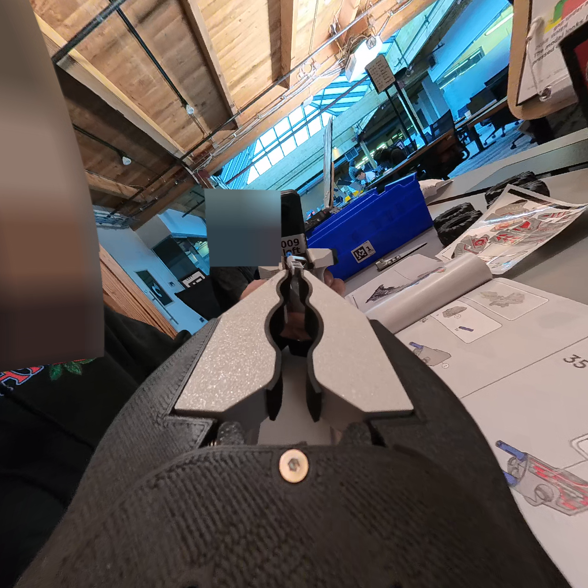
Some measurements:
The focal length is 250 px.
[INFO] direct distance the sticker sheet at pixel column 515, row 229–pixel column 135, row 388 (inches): 19
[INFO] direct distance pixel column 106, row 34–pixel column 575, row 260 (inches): 151
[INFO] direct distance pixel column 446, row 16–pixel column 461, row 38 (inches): 20
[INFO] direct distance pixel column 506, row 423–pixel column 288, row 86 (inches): 234
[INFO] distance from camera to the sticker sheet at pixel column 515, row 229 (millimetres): 269
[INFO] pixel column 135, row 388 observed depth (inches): 12
